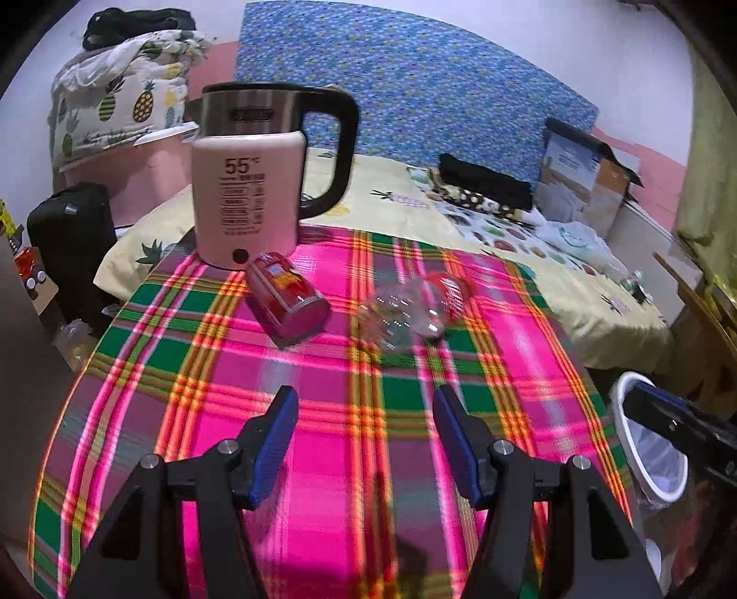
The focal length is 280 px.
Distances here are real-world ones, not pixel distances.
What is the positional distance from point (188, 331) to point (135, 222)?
2.611 ft

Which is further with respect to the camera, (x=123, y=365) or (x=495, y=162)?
(x=495, y=162)

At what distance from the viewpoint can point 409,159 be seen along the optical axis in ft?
3.98

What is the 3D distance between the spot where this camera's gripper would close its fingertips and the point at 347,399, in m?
0.09

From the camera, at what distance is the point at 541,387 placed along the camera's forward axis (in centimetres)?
26.2

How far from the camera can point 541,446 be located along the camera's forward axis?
20.6 cm

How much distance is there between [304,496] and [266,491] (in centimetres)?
10.6

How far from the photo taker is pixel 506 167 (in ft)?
3.98

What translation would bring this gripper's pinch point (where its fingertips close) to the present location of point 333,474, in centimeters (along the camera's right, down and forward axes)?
(-2.0, 7.1, 4.0)

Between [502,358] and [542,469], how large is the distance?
243mm

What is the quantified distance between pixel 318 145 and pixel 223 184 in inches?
44.80

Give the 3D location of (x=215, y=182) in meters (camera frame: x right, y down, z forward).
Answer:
(-0.151, -0.137, 0.237)

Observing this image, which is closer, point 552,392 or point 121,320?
point 121,320

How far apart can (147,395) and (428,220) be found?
775 mm

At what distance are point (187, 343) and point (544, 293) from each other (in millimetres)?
720

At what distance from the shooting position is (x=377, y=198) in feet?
2.72

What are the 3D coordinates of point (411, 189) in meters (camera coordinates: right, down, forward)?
(0.183, -0.495, 1.011)

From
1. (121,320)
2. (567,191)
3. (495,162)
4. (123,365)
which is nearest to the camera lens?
(123,365)

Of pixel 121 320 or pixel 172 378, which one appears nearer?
pixel 172 378

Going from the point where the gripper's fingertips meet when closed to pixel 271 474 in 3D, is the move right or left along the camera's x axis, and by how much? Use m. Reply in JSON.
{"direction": "left", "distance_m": 0.029}

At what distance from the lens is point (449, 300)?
0.26 meters

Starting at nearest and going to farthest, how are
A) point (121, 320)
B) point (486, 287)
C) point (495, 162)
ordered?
1. point (121, 320)
2. point (486, 287)
3. point (495, 162)

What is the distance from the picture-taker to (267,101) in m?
0.21

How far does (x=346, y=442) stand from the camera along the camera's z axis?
0.625ft

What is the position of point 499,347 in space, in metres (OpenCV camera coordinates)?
(0.154, 0.034, 0.298)

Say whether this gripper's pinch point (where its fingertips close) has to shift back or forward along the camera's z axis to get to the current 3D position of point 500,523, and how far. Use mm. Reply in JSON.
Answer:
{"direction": "back", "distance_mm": 84}

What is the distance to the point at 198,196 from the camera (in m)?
0.25
